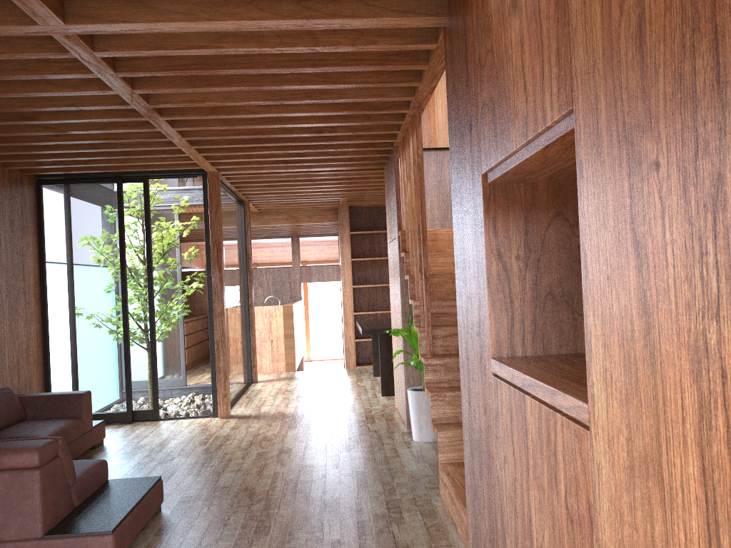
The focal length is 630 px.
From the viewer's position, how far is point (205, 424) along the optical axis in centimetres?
566

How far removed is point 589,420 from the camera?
1355 mm

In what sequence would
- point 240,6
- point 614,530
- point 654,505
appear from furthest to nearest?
1. point 240,6
2. point 614,530
3. point 654,505

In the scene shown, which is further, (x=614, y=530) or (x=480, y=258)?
(x=480, y=258)

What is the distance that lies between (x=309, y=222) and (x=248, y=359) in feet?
7.79

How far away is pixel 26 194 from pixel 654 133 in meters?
5.83

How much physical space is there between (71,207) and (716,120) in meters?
5.98

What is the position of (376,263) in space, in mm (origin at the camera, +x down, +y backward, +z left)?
(-206, -9303, -10)

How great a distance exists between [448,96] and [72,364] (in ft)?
15.3

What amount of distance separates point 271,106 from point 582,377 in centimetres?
295

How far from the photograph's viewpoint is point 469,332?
99.9 inches

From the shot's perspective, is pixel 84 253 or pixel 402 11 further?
pixel 84 253

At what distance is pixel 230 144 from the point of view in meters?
4.83

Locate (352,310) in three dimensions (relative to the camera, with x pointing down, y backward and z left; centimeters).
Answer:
(45, -888, 33)

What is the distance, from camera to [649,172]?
1052 mm

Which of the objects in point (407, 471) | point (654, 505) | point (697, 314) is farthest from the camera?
point (407, 471)

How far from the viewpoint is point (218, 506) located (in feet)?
11.5

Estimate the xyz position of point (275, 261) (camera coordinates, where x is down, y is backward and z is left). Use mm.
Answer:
(-290, -11369, 1809)

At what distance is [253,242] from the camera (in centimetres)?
1135

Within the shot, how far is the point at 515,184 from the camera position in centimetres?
222

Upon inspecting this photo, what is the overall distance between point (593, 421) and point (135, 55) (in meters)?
2.59

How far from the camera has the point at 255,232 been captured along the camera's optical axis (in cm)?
1058

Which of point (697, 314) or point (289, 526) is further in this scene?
point (289, 526)
